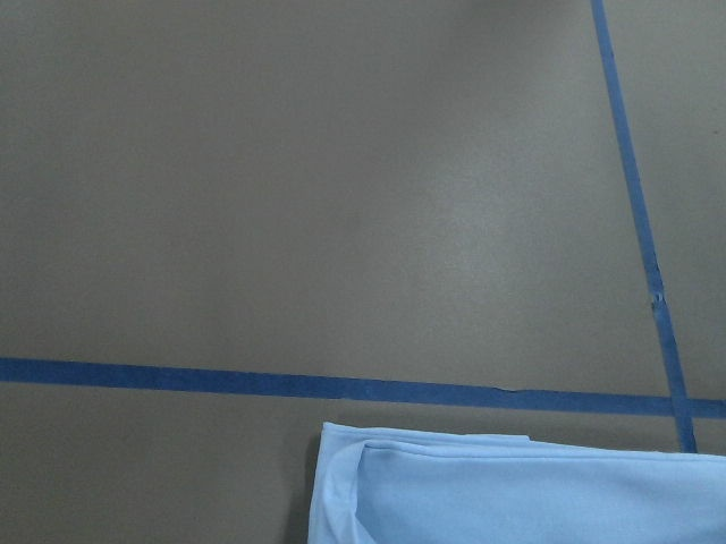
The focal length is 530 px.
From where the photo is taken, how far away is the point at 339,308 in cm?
25.8

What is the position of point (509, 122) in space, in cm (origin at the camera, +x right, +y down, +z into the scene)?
(9.0, -9.4, 32.5)

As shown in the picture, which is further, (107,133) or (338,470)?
(107,133)

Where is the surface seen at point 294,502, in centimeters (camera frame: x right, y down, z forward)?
(-2.9, 9.7, 22.4)

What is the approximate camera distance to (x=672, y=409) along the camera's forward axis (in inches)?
10.74

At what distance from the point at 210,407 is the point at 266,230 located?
9.0 cm

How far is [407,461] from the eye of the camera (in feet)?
0.73

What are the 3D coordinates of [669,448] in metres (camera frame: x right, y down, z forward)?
(0.154, 0.087, 0.265)

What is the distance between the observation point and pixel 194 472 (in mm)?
223

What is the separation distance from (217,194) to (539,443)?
0.20 meters

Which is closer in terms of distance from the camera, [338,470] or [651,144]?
[338,470]

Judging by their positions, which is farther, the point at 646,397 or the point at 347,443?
the point at 646,397

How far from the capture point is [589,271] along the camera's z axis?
0.29 metres

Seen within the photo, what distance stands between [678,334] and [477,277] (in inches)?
4.68

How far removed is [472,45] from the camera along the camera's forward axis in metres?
0.34

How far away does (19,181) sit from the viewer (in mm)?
256

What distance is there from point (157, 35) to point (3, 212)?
5.16 inches

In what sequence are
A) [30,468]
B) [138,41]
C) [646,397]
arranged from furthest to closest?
[138,41], [646,397], [30,468]

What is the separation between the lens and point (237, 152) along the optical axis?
0.28m

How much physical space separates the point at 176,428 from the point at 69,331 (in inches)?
2.57

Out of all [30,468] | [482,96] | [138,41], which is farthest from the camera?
[482,96]

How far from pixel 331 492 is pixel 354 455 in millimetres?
17

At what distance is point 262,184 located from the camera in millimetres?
278
